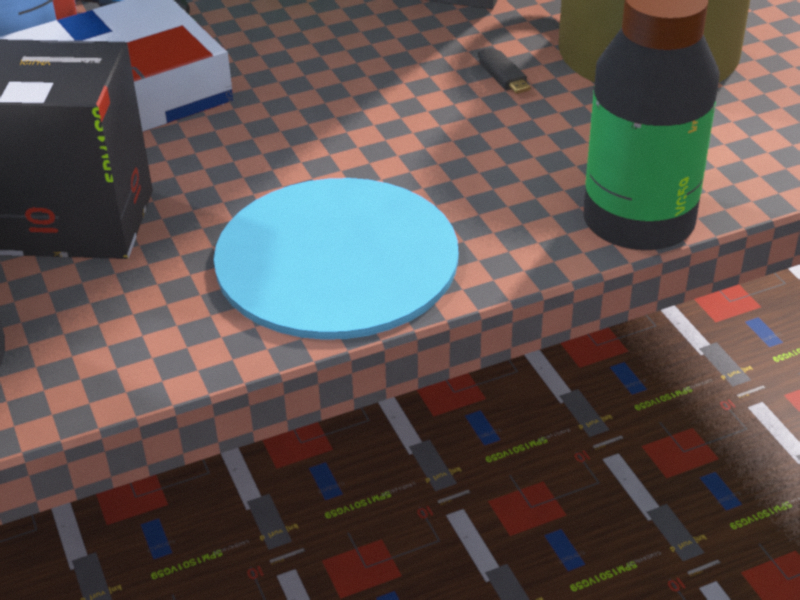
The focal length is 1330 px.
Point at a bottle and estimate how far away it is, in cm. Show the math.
Pixel: (651, 126)
Endpoints: (591, 117), (711, 129)
Size in the image = √((711 - 591)² + (129 - 117)²) = 121 px
Real size ≈ 4.6 cm
Depth = focal length × real size / size in the image = 1330 × 4.6 / 121 = 50.6 cm
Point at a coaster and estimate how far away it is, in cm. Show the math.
Pixel: (336, 258)
Endpoints: (215, 263), (457, 253)
Size in the image = √((457 - 215)² + (263 - 253)²) = 242 px
Real size ≈ 9.6 cm
Depth = focal length × real size / size in the image = 1330 × 9.6 / 242 = 52.8 cm
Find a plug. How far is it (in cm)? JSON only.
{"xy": [503, 70], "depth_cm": 62.7}
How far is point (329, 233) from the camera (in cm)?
53.9
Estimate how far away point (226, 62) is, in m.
0.608
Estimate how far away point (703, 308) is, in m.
1.435
